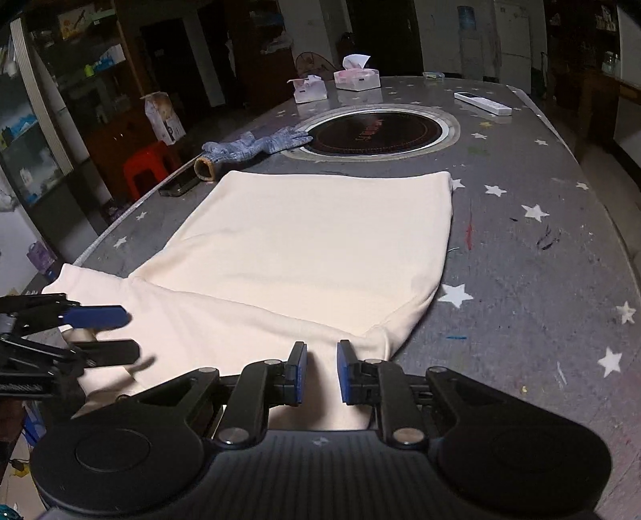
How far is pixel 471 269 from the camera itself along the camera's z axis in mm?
205

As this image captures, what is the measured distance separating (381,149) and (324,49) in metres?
4.131

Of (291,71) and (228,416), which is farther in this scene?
(291,71)

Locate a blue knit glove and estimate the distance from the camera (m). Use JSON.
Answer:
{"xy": [256, 145], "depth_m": 0.440}

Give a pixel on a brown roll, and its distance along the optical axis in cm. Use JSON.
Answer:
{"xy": [206, 168], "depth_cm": 41.4}

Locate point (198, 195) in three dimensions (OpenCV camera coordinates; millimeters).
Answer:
(-178, -119, 397)

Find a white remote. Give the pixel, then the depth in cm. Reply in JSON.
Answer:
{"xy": [482, 103], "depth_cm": 46.8}

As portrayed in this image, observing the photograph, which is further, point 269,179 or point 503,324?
point 269,179

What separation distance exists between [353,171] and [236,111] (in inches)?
177.45

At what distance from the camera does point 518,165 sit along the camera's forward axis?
0.303 metres

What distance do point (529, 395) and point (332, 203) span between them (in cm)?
23.7

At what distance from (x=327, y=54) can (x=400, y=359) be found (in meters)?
4.434

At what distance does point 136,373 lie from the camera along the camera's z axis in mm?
186

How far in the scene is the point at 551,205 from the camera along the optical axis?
0.781 feet

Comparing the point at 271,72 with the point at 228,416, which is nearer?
the point at 228,416

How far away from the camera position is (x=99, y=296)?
0.877 ft

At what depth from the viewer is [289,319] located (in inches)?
7.47

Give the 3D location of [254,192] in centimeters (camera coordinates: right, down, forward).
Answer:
(-7.8, -10.1, 34.0)

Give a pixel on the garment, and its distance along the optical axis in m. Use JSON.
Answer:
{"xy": [313, 248], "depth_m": 0.247}

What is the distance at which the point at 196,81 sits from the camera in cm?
382.8

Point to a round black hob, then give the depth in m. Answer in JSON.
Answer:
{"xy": [377, 130], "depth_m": 0.455}

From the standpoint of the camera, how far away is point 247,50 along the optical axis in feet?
9.630
